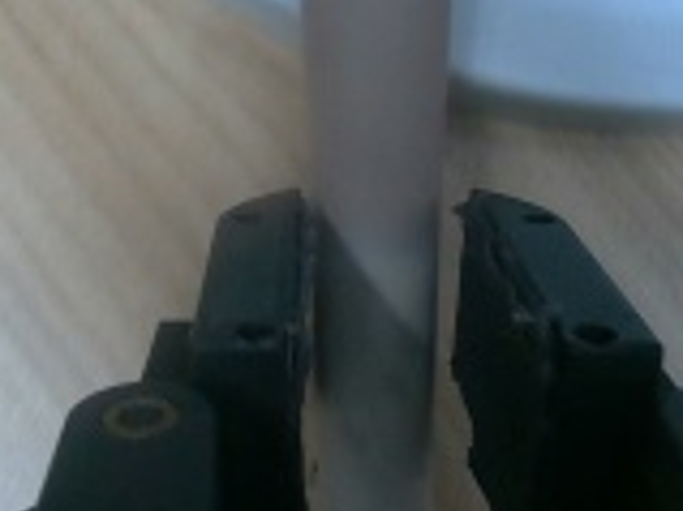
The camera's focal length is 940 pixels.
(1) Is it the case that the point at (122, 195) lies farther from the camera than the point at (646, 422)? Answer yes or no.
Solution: Yes
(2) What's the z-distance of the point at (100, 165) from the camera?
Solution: 126mm
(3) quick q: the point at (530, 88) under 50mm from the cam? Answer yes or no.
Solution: No
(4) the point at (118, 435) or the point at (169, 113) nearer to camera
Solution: The point at (118, 435)
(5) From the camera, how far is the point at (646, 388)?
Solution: 75mm
